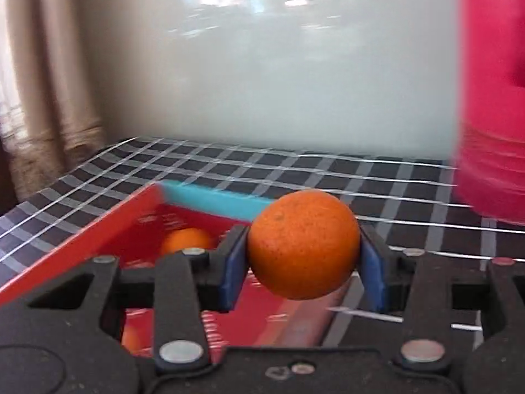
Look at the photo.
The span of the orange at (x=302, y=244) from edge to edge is 3 cm.
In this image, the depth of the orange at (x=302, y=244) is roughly 11 cm.
